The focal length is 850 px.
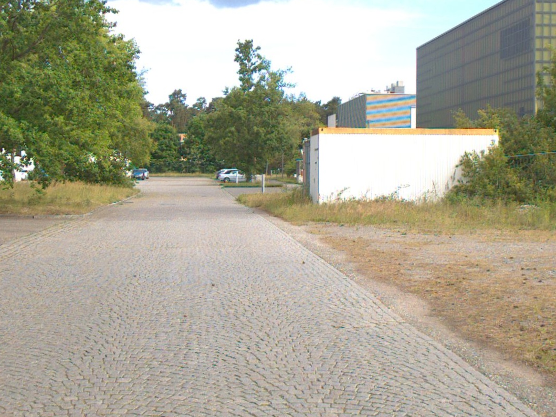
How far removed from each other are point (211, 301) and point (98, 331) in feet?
6.96

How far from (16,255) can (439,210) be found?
15.0 meters

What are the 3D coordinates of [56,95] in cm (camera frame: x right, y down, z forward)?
(-694, -336, 2609)

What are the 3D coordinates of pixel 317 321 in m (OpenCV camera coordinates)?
(0.40, 1.09, 8.79)

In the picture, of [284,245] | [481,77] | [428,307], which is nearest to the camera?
[428,307]

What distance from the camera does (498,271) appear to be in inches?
512

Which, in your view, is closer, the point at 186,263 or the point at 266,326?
the point at 266,326

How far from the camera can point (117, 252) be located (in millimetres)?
15626

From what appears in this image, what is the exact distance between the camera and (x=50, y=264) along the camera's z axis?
537 inches

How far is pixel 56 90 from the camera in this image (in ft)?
86.9

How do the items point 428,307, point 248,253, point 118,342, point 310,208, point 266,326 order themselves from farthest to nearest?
point 310,208 > point 248,253 > point 428,307 > point 266,326 > point 118,342

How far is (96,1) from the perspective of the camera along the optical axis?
92.4 ft

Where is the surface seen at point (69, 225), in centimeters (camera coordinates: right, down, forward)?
(-597, 47, 2397)

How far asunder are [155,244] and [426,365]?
11351 mm

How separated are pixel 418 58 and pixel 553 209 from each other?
41.7 m

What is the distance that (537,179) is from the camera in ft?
94.1

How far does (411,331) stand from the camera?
826cm

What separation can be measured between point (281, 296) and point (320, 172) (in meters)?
18.6

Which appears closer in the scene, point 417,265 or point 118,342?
point 118,342

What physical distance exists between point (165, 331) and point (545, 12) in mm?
39988

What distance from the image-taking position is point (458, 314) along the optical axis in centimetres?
927

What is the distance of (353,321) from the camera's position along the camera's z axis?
879 cm

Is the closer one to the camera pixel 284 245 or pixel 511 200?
pixel 284 245
